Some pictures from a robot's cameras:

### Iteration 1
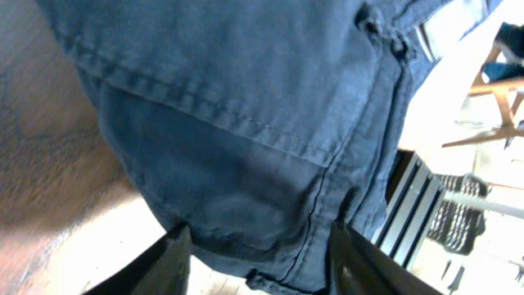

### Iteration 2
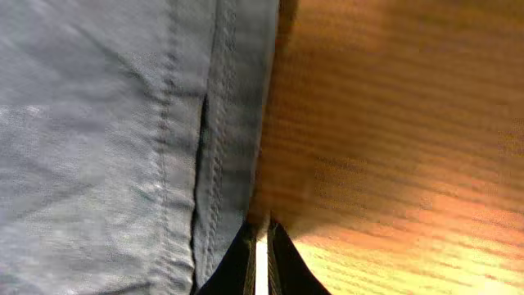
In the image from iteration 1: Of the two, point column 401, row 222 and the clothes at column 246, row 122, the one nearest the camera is the clothes at column 246, row 122.
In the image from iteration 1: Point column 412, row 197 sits 18.8 cm from the camera.
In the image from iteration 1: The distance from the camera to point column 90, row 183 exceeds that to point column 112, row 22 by 4.3 cm.
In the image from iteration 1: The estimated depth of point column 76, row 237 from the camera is 11.5 cm.
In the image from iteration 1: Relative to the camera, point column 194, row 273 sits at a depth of 14.3 cm.
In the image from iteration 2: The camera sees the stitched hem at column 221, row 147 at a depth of 8.6 cm.
